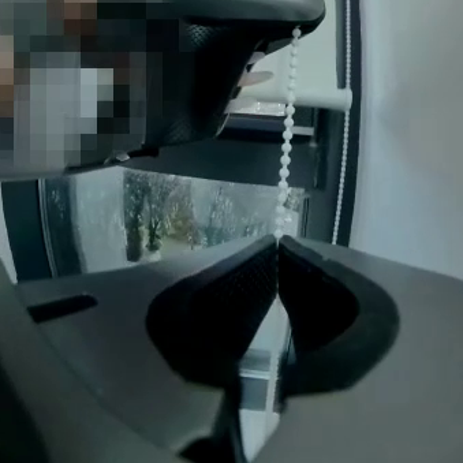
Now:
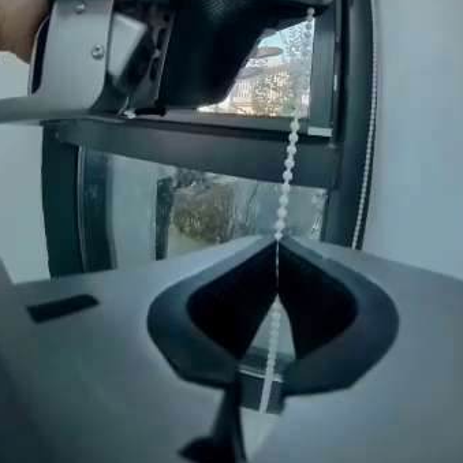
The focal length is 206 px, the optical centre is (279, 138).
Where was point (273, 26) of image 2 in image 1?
moved
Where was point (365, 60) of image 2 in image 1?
[351, 61]
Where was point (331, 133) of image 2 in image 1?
[312, 132]
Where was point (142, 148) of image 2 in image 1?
hidden
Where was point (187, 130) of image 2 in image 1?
hidden
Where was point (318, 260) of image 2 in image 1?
on the gripper
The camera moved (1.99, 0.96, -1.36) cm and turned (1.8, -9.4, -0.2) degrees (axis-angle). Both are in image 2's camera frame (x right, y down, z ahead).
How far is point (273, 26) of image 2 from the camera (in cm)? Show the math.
Same point in image 1: it moved, so can't triangulate
Estimated depth ≈ 13.0 cm
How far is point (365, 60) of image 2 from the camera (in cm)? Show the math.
Same point in image 1: (351, 61)
Lens distortion: too large to triangulate
Estimated depth ≈ 22.9 cm
